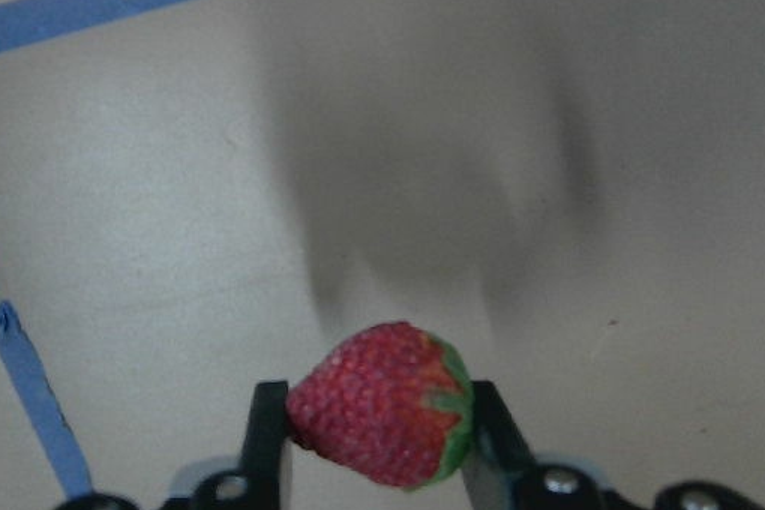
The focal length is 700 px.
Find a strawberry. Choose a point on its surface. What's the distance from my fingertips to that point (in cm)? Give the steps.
Where the fingertips would meet: pixel (374, 424), depth: about 16.0 cm
Strawberry: pixel (384, 410), depth: about 13.3 cm
Ahead = object depth - fingertip depth = 13.3 - 16.0 = -2.7 cm
Right of the fingertips: about 0.0 cm
Down from the fingertips: about -1.3 cm
Distance = sqrt(ahead^2 + right^2 + down^2) = sqrt((-2.7)^2 + 0.0^2 + (-1.3)^2) = 3.0 cm
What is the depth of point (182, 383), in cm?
18.6
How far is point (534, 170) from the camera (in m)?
0.166
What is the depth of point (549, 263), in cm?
17.4
